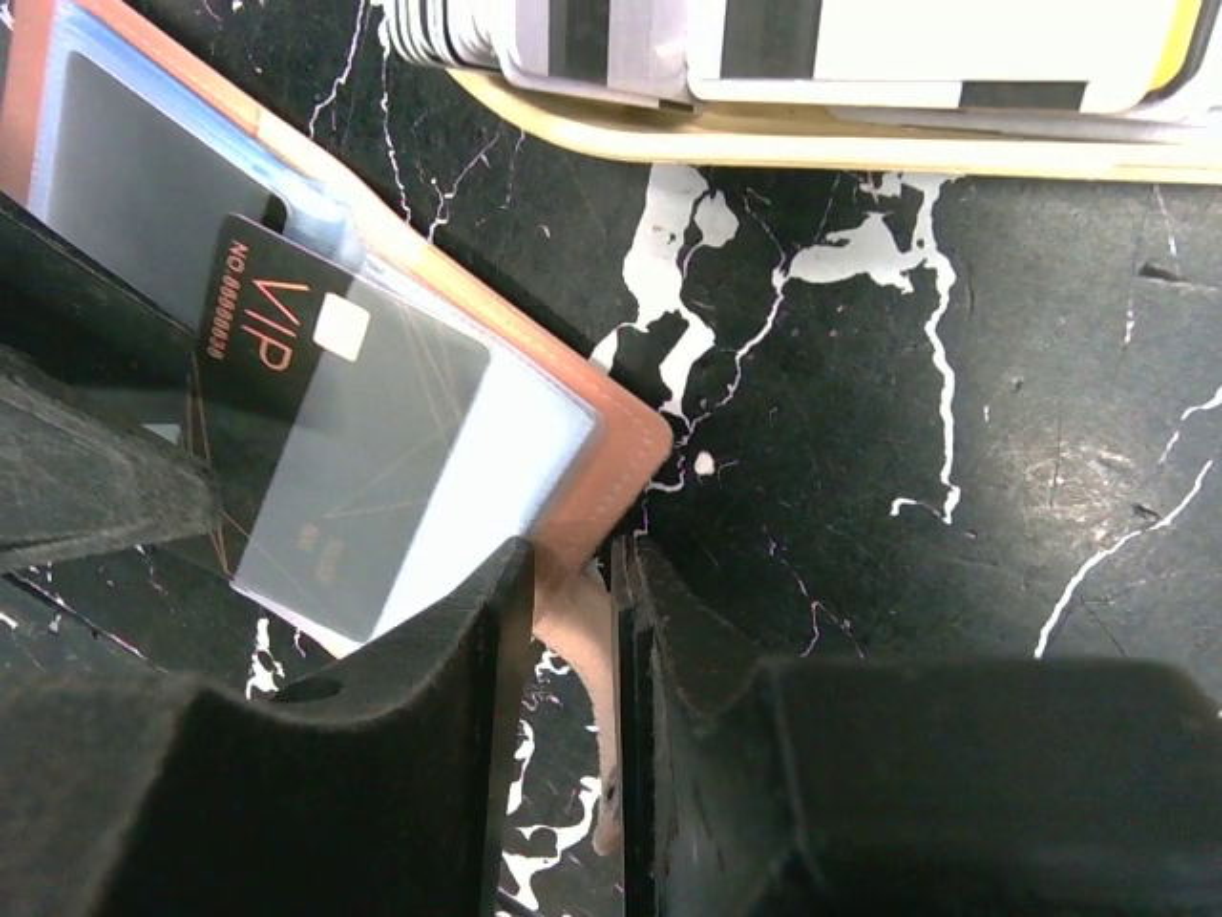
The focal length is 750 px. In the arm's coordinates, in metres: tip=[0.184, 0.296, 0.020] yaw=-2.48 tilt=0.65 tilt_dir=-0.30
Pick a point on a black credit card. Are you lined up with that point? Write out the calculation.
Black credit card: pixel (333, 392)
Spot straight below the gripper: (571, 550)
Gap right in the picture ≈ -0.048 m
Gap up in the picture ≈ 0.029 m
Picture right, in the arm's axes = (cos(yaw), sin(yaw)) = (cos(-2.48), sin(-2.48)) = (-0.789, -0.614)
Picture up, in the arm's axes = (-sin(yaw), cos(yaw)) = (0.614, -0.789)
Move = gap right × picture right + gap up × picture up = -0.048 × (-0.789, -0.614) + 0.029 × (0.614, -0.789) = (0.056, 0.007) m
New position = tip + move = (0.184, 0.296) + (0.056, 0.007) = (0.240, 0.303) m
Distance to move = √(0.056² + 0.007²) = 0.056 m
Lined up (within 0.02 m)? 0.056 ≥ 0.02, so no
